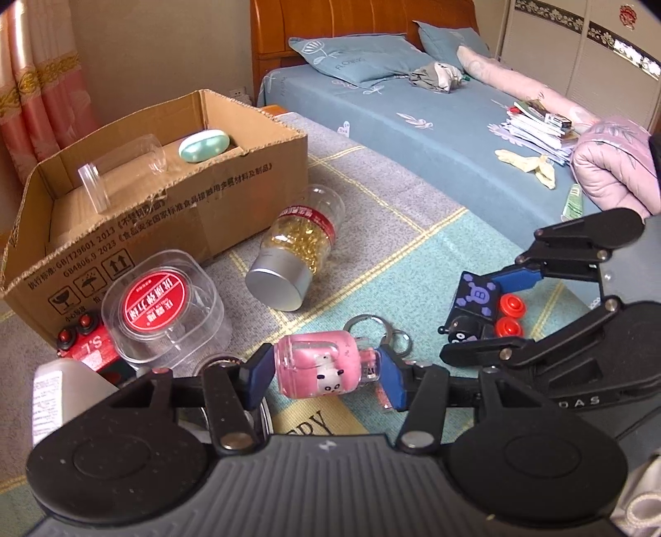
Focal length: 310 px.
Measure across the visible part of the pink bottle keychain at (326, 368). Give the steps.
True size ≈ 3.0 cm
Edge pixels: (323, 331), (329, 394)
Size in the image = √((329 − 323)² + (394 − 331)²) = 63 px
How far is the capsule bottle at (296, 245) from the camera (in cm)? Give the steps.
True size ≈ 4.5 cm
Edge pixels: (267, 231), (326, 261)
Size in the image = √((326 − 267)² + (261 − 231)²) = 66 px
Depth = focal length × true size / size in the image = 310 × 4.5 / 66 = 21.1 cm
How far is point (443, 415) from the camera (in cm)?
6.6
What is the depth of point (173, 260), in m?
0.183
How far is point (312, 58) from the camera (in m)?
0.990
